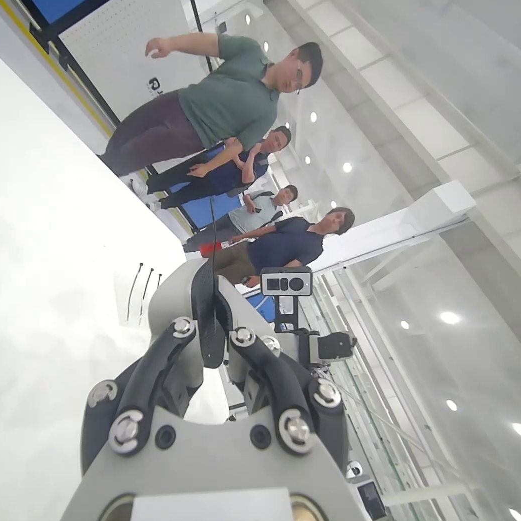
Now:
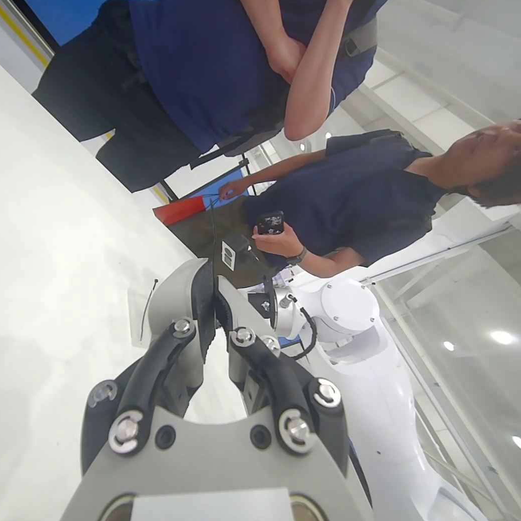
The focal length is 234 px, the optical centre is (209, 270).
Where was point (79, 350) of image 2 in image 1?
[71, 331]
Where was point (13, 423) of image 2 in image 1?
[17, 398]
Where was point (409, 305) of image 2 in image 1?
[374, 288]
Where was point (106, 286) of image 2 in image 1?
[92, 269]
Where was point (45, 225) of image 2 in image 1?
[32, 210]
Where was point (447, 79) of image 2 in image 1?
[430, 69]
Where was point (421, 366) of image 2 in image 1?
[379, 342]
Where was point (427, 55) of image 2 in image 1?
[414, 43]
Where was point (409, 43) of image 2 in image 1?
[398, 28]
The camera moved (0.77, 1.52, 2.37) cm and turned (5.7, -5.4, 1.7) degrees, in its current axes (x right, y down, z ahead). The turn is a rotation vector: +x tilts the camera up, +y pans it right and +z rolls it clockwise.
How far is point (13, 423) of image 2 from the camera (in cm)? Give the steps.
Same point in image 1: (17, 398)
Lens distortion: too large to triangulate
Depth by eye ~ 16.4 cm
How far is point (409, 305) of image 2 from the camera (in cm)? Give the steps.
Same point in image 1: (374, 288)
Lens distortion: too large to triangulate
Depth by eye ~ 357.0 cm
